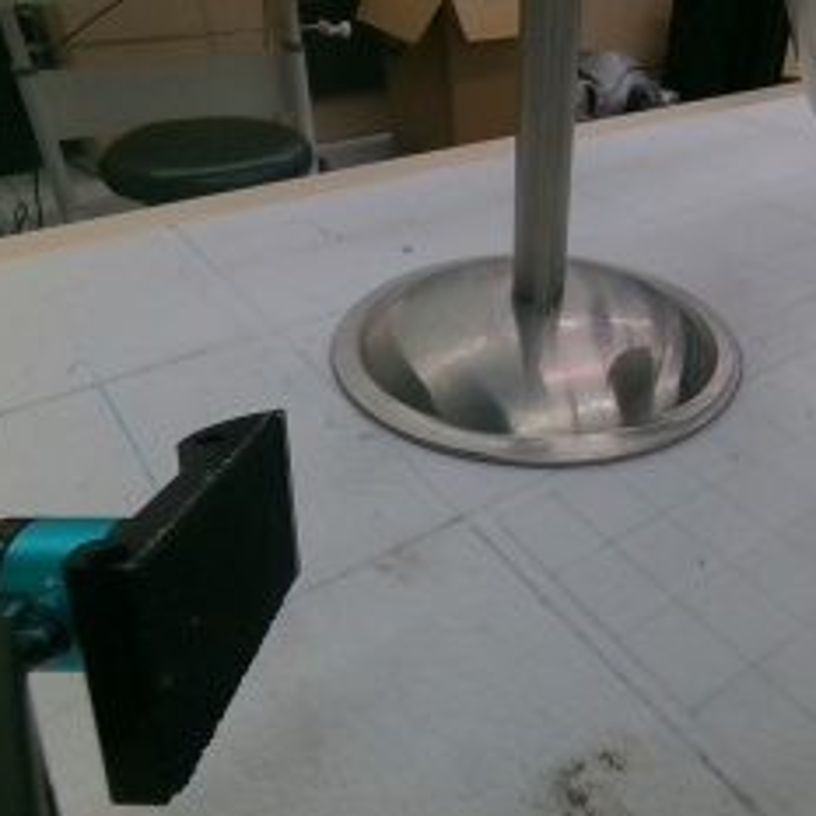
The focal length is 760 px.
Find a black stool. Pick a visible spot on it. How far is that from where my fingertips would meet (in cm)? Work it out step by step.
Where the fingertips would meet: at (566, 470), depth ≈ 11.4 cm
Black stool: at (176, 159), depth ≈ 108.9 cm
Ahead = object depth − fingertip depth = 108.9 − 11.4 = 97.5 cm
Right of the fingertips ≈ -47.6 cm
Down from the fingertips ≈ -38.4 cm
Total distance = √(ahead² + right² + down²) = √(97.5² + (-47.6)² + (-38.4)²) = 115.1 cm
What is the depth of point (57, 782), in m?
0.145
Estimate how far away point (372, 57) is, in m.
2.415
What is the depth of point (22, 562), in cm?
7.8
